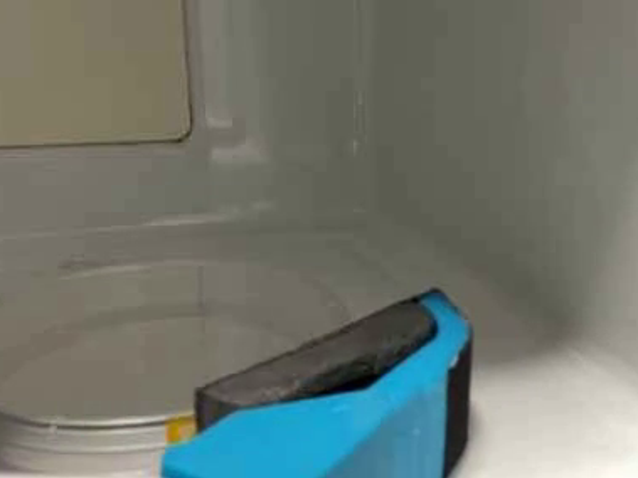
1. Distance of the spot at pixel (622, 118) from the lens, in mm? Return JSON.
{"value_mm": 204}
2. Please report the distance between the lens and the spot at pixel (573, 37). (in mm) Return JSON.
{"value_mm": 221}
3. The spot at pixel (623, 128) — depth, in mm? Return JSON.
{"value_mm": 203}
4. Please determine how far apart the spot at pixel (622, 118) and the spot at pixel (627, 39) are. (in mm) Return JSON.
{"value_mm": 21}
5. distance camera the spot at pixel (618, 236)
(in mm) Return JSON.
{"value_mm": 209}
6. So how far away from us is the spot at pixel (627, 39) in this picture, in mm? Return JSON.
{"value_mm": 198}
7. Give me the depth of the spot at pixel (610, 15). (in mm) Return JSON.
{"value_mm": 204}
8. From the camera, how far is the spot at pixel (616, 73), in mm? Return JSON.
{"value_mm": 203}
